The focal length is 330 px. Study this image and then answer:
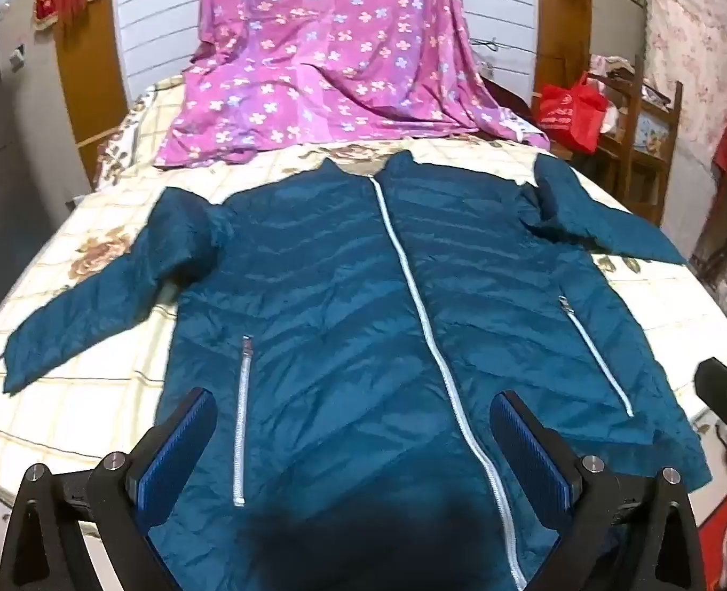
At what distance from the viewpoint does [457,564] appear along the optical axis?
0.147 m

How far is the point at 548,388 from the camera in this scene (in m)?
0.250

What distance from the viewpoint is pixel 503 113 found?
39.00 inches

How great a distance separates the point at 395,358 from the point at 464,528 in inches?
6.03

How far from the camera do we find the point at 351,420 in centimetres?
24.0

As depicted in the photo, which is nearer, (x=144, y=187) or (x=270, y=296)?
(x=270, y=296)

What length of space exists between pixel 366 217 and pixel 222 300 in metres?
0.243

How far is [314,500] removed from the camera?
19.5cm

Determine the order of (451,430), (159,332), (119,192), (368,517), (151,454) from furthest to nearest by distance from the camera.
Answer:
(119,192)
(159,332)
(451,430)
(368,517)
(151,454)

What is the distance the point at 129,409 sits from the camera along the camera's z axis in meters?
0.255

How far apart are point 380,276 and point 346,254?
0.203 ft

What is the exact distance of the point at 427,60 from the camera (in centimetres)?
92.3

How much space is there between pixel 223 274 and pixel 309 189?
0.741ft

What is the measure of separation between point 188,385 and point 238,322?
8.7cm

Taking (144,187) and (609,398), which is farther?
(144,187)

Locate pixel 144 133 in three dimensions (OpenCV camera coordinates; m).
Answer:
(-0.704, -0.535, 0.798)

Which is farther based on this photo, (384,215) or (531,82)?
(531,82)

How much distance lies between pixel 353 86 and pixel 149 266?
3.074ft

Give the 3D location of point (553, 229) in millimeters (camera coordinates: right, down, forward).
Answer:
(282, -99, 422)

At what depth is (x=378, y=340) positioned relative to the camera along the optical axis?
0.298 metres

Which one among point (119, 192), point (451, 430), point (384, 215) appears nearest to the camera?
point (451, 430)

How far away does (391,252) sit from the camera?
410 mm

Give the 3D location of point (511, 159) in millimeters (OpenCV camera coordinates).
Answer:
(396, -364, 760)
